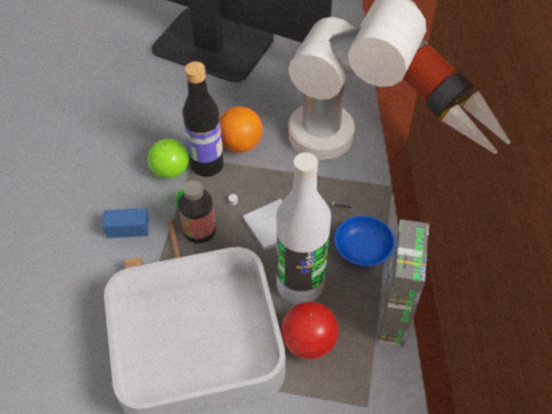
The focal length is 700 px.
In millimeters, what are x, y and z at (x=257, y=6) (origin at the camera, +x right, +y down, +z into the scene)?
(-34, -382, 1323)

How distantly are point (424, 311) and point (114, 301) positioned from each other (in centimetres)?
128.2

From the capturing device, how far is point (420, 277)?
900 millimetres

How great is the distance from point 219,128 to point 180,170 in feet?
0.351

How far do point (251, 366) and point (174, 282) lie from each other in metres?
0.188

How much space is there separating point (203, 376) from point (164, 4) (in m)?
0.883

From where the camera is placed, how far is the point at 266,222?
1.180 meters

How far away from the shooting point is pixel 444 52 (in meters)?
1.962

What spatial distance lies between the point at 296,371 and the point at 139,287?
0.916ft

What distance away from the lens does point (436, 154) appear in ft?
6.850

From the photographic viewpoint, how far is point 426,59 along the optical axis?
1.154 metres

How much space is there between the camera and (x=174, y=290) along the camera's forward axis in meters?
1.109

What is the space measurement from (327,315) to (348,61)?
396 millimetres

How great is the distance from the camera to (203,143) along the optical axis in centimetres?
117.9

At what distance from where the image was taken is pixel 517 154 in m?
1.416

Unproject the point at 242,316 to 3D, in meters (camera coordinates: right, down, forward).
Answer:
(-0.052, 0.170, 1.081)

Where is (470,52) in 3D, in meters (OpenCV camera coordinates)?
(0.481, -0.381, 1.720)

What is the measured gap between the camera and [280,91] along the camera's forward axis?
4.534 ft
